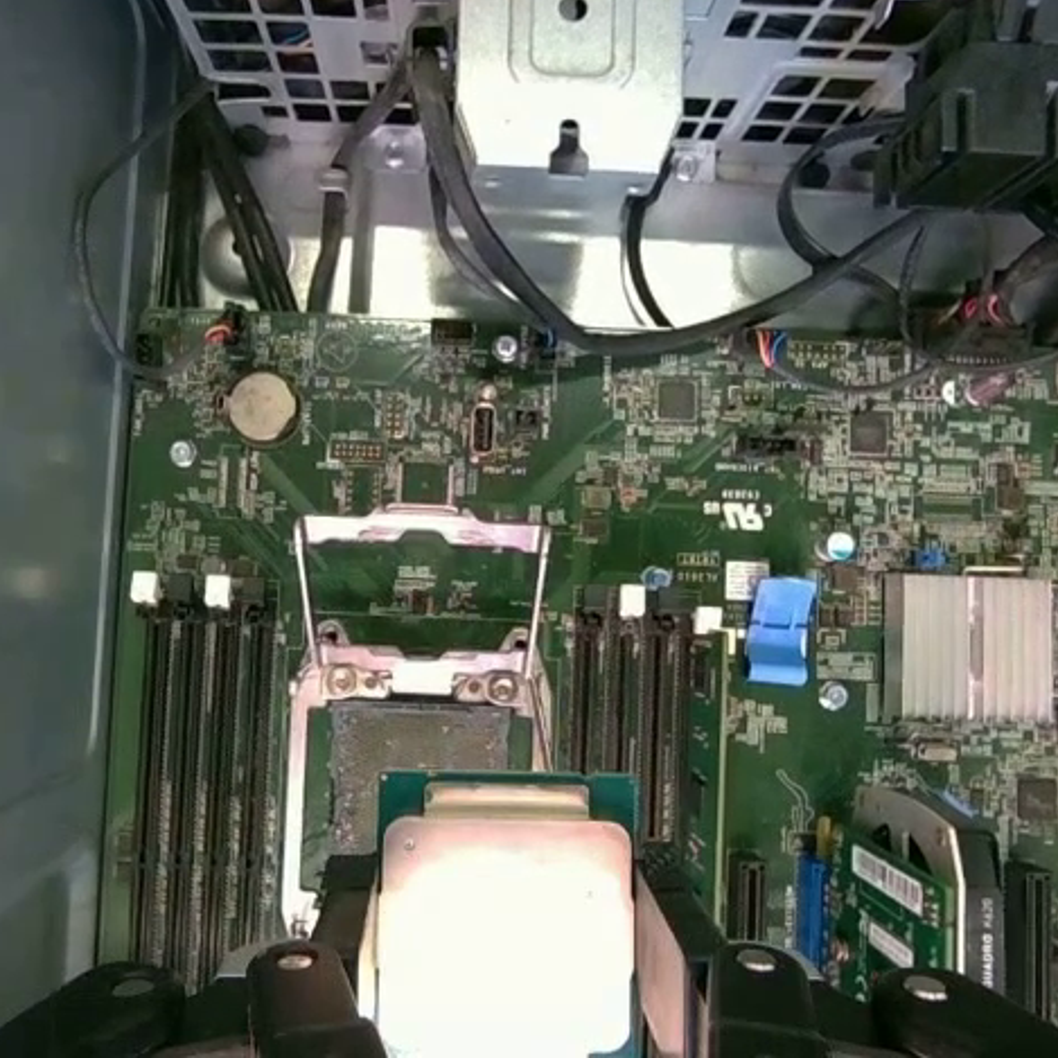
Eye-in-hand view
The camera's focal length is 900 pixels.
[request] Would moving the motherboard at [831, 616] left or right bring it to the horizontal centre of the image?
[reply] left
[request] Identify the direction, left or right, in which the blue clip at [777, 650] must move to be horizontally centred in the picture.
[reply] left
